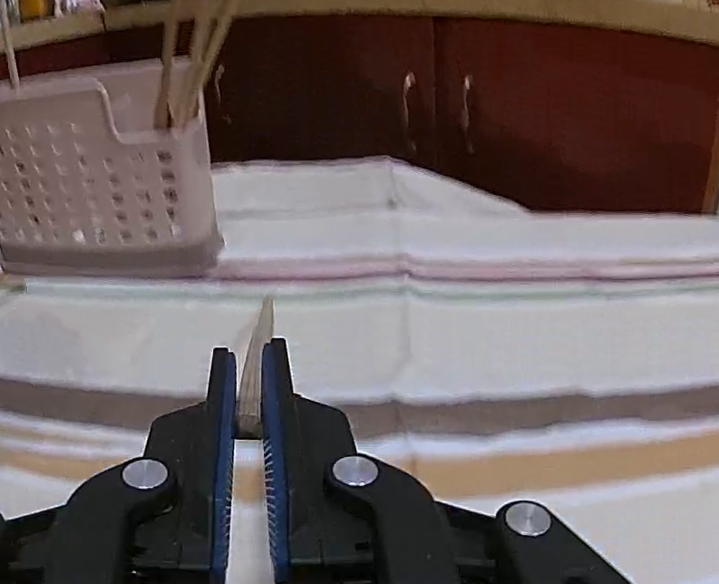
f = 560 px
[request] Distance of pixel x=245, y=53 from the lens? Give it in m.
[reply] It's roughly 0.811 meters from the lens.
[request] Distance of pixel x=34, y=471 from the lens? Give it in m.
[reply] It's roughly 0.221 meters from the lens.
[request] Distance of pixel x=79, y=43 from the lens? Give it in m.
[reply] It's roughly 0.913 meters from the lens.
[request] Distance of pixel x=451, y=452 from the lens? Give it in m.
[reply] It's roughly 0.244 meters from the lens.
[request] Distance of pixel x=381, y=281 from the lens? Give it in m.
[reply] It's roughly 0.369 meters from the lens.
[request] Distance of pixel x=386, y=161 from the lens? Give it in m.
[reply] It's roughly 0.612 meters from the lens.
